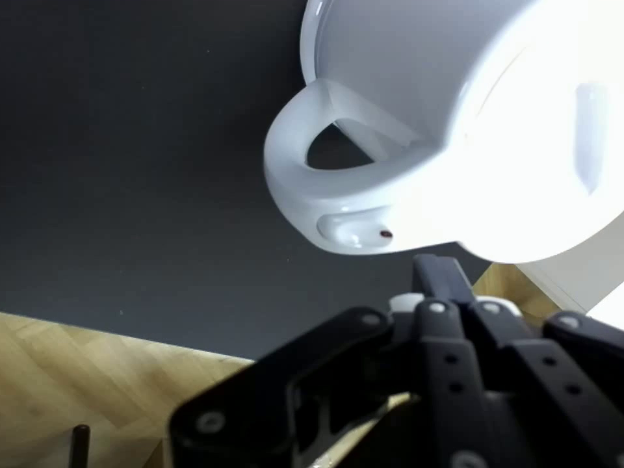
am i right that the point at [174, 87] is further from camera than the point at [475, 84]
yes

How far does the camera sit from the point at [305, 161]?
The camera is 24.2cm from the point at [305, 161].

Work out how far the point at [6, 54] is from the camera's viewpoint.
Approximately 27.2cm.

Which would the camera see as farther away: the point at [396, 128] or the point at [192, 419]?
The more distant is the point at [396, 128].

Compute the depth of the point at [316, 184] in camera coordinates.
About 19.9cm.

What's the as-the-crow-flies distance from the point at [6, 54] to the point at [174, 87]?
Close to 8.5cm.

